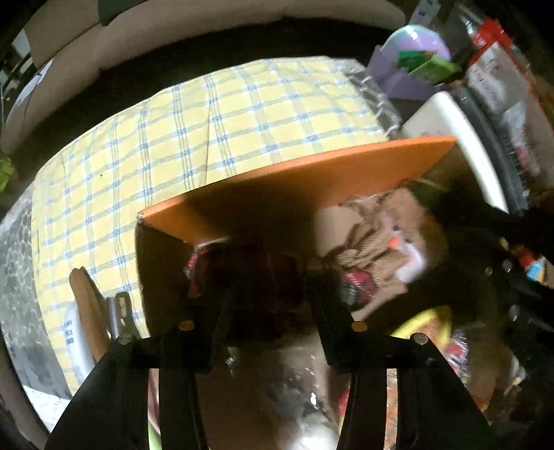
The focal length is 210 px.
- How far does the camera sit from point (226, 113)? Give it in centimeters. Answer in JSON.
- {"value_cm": 20.8}
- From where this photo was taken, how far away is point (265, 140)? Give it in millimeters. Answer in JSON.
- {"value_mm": 207}
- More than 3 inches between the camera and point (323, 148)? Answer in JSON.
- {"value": true}
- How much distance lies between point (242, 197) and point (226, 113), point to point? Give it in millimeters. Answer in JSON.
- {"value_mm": 151}
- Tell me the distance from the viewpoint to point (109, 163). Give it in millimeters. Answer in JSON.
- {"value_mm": 191}
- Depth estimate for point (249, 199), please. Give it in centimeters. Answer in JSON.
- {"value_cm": 11.8}
